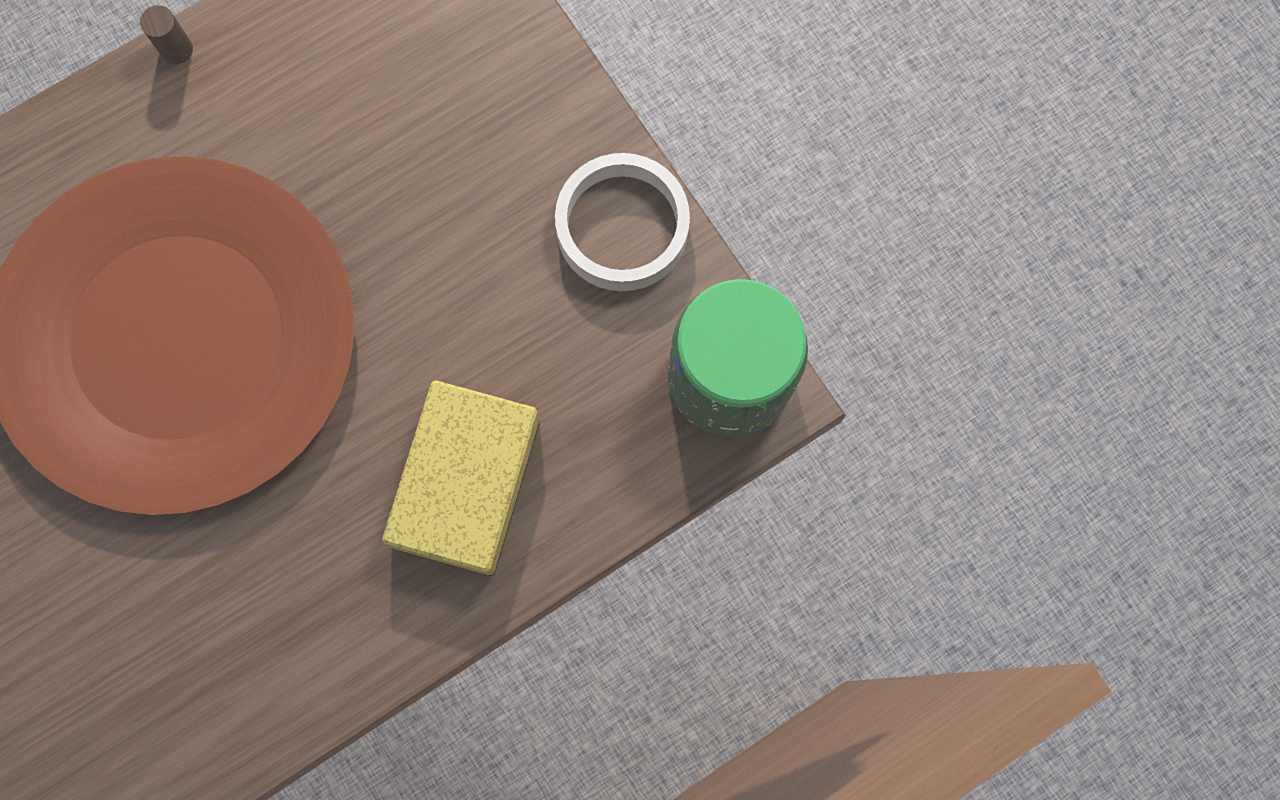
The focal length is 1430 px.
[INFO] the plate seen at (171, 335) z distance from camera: 0.977 m
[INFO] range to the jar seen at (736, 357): 0.877 m
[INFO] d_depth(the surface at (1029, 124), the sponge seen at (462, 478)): 0.991 m
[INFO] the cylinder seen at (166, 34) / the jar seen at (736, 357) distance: 0.456 m
